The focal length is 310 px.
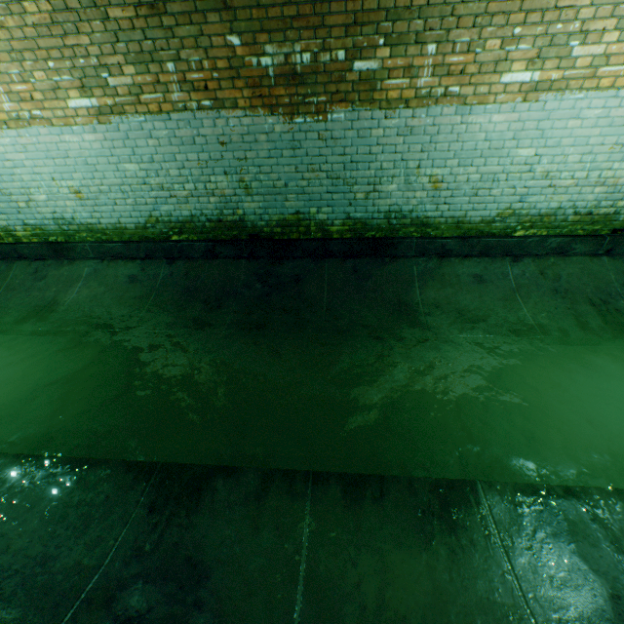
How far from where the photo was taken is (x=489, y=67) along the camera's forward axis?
3.28m

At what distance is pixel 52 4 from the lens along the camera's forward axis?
317 centimetres

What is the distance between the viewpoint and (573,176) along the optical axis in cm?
386

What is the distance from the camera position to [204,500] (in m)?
2.31

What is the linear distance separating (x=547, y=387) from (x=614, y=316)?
5.14 ft

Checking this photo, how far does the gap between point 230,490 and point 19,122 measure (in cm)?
515

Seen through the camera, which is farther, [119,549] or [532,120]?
[532,120]

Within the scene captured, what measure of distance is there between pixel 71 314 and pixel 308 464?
3.95 metres

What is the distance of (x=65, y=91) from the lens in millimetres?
3719

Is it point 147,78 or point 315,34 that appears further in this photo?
point 147,78

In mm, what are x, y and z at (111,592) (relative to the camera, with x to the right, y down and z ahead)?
(-1170, 1637, 1822)

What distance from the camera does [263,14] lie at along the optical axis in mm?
3123

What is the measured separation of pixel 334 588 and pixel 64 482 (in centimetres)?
221

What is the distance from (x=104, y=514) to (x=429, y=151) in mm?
4773

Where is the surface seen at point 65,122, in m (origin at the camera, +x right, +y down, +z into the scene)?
(-3.11, -2.39, 3.94)

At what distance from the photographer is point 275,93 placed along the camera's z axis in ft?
11.7

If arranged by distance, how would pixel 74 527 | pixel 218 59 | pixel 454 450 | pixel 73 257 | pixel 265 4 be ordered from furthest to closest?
1. pixel 73 257
2. pixel 218 59
3. pixel 265 4
4. pixel 454 450
5. pixel 74 527

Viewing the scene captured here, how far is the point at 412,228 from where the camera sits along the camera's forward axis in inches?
174

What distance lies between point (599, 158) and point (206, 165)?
15.9 feet

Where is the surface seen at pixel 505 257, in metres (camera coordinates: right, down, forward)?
(2.69, -0.75, 4.34)

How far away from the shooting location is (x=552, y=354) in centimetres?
350

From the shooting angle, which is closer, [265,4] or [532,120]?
[265,4]

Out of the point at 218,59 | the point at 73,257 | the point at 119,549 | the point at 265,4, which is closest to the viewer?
the point at 119,549
